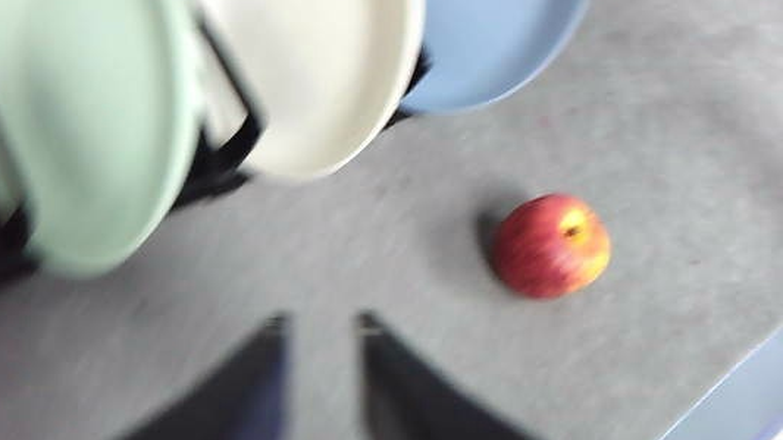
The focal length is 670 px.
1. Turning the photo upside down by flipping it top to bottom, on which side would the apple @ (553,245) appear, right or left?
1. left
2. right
2
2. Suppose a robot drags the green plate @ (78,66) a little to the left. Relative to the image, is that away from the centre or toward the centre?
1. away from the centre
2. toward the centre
1
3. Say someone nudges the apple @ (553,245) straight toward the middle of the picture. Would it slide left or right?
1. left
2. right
1
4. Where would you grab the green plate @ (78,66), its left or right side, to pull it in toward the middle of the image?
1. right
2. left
1
